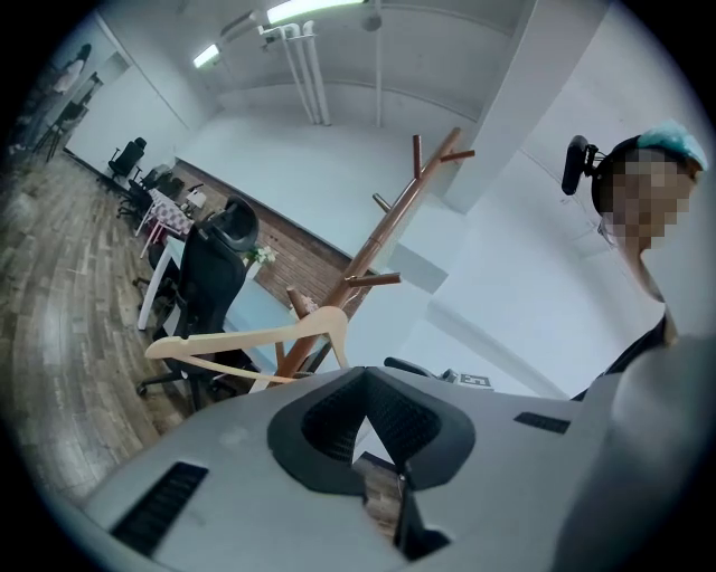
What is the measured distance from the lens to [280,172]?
156.3cm

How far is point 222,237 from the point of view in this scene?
1.690 ft

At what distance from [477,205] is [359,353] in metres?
1.588

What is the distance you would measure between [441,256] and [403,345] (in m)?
0.662

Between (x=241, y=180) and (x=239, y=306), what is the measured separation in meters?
1.797

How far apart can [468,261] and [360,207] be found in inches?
39.35

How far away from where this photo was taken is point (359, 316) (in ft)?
3.803

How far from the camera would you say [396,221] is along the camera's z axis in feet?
1.040

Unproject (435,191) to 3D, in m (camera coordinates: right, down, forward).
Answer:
(0.588, -0.738, 1.162)

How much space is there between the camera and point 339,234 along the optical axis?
136.9 centimetres

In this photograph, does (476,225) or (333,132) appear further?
(333,132)

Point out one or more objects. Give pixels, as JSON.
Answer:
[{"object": "hanger", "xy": [253, 341]}]

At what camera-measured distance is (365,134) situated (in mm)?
1592

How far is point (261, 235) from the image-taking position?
5.031 ft

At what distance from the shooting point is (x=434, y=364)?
1099 millimetres

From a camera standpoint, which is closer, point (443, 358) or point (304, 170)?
point (443, 358)

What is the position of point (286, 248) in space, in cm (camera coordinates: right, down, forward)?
(-68.8, -34.3, 148.1)

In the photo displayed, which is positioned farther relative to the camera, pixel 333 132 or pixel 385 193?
pixel 333 132
